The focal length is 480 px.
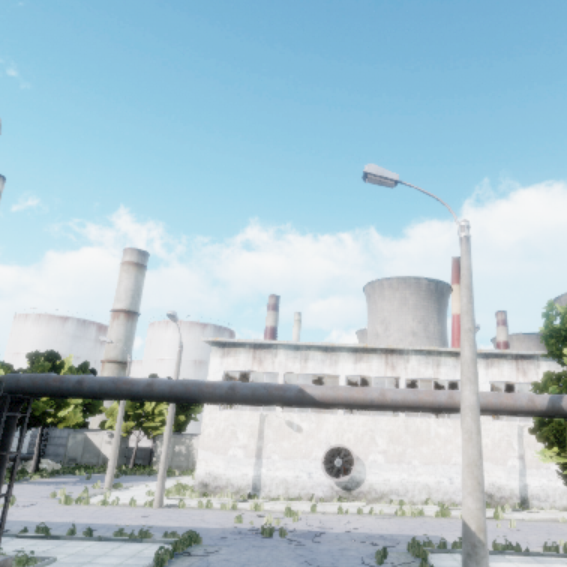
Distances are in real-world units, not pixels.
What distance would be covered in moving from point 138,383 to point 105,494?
20.1 metres

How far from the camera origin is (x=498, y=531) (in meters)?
21.3

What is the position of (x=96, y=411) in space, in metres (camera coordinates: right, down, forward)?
(-21.99, 15.79, 62.29)

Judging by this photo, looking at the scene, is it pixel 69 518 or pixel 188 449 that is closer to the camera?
pixel 69 518

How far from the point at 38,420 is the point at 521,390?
43.9m

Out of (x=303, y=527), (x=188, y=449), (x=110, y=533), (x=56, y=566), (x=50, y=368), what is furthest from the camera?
(x=188, y=449)

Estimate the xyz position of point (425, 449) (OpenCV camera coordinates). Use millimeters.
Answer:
(9348, 10842, 29948)

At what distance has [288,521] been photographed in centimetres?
2335

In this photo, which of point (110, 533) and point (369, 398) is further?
point (110, 533)

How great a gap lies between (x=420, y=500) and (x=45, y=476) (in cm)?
2984

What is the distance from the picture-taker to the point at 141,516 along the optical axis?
24.0 meters

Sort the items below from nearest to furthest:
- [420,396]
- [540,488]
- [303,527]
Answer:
[420,396], [303,527], [540,488]

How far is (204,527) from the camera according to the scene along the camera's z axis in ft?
71.4

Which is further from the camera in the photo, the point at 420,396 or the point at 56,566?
the point at 56,566

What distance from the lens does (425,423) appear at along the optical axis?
99.8 ft

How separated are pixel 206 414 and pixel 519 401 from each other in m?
23.8

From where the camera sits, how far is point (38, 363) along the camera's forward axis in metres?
44.1

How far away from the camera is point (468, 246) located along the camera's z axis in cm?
1051

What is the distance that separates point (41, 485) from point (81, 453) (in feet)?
53.1

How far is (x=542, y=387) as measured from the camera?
15.0 m

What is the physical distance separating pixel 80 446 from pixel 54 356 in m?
12.3

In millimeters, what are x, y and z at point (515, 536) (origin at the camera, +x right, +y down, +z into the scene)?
(10605, 11565, 20317)

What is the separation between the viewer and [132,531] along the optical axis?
62.5ft
